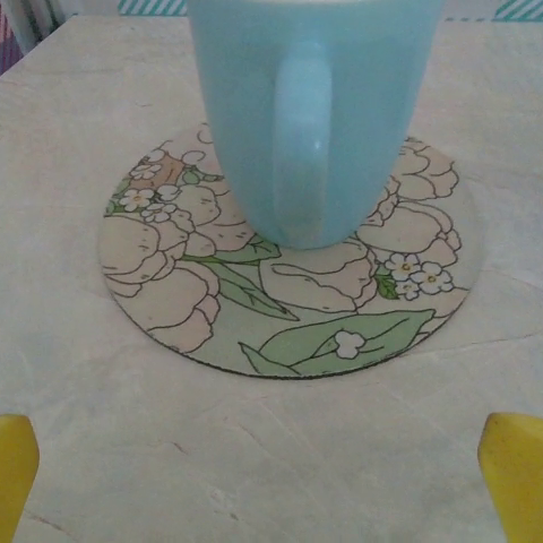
forward gap from the fingertips along the gripper's pointing direction to the blue cup at column 310, row 82 (meters): 0.052
gripper line-up move for the blue cup at column 310, row 82 (meters): right: 0.014, up: 0.067
